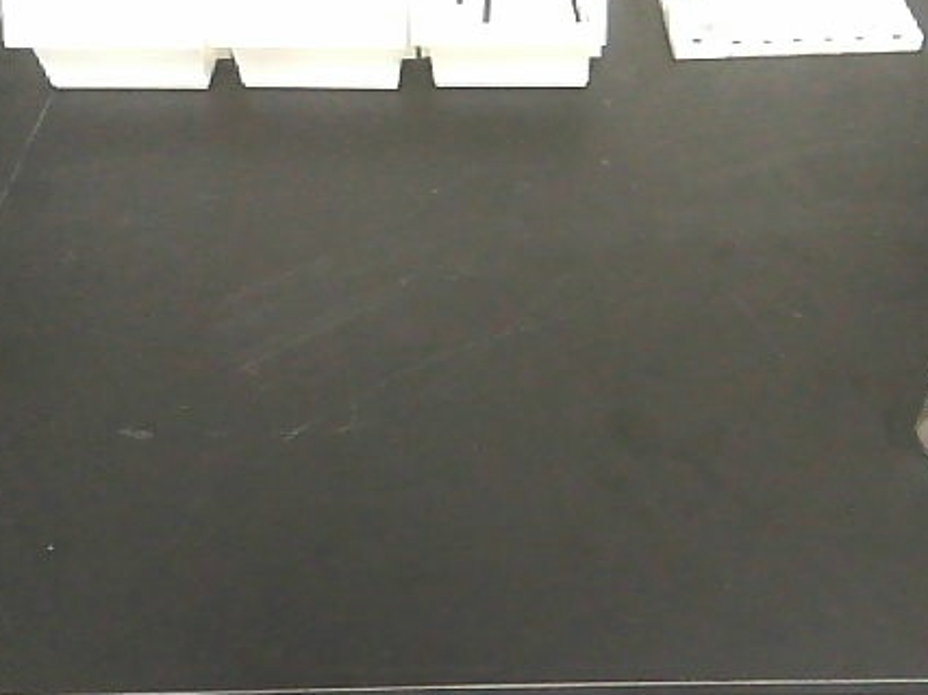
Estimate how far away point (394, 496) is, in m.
0.633
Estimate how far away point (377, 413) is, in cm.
67.4
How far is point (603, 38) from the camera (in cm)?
85.3
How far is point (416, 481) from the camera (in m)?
0.641
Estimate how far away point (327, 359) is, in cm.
70.2
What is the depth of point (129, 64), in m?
0.881
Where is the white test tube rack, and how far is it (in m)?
(757, 5), 0.938 m
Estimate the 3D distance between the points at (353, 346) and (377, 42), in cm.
28.6
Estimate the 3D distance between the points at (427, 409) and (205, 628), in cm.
18.8
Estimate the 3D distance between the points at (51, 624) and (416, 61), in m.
0.552
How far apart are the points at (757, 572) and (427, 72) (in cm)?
52.9
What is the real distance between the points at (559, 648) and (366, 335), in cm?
27.0
